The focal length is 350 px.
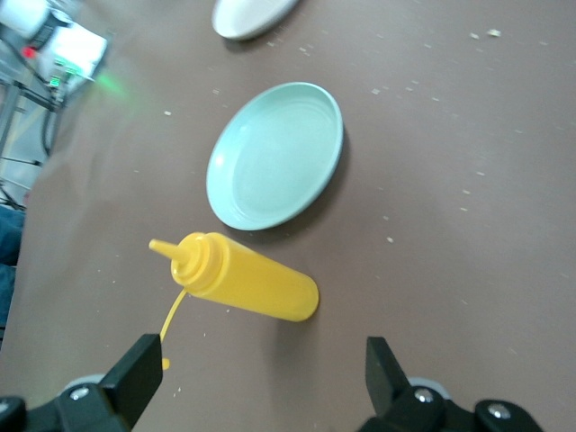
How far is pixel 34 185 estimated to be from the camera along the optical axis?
37.20 inches

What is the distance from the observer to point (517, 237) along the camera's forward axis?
0.26 m

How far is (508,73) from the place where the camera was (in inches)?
12.30

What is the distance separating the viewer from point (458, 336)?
261 millimetres

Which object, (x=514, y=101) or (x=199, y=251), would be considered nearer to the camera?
(x=199, y=251)

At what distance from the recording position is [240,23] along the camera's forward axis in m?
0.59

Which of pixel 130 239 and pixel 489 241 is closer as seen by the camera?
pixel 489 241

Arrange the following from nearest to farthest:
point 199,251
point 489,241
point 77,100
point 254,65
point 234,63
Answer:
point 199,251
point 489,241
point 254,65
point 234,63
point 77,100

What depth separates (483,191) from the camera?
0.29m

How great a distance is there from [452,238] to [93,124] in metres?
0.88

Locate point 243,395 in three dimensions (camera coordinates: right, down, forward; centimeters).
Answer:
(-4.7, 18.0, 35.1)

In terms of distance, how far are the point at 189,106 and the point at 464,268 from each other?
526mm

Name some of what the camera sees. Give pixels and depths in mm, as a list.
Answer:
- mint-green plate [274, 156]: 442 mm
- beige plate [253, 16]: 569 mm
- yellow squeeze bottle [243, 283]: 241 mm

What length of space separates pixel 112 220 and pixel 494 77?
0.61 meters

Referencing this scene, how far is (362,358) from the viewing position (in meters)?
0.30

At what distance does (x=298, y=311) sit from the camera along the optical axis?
30.7cm

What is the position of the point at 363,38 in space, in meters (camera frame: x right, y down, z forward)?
(0.091, -0.225, 0.434)

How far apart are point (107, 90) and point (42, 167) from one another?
30.4cm
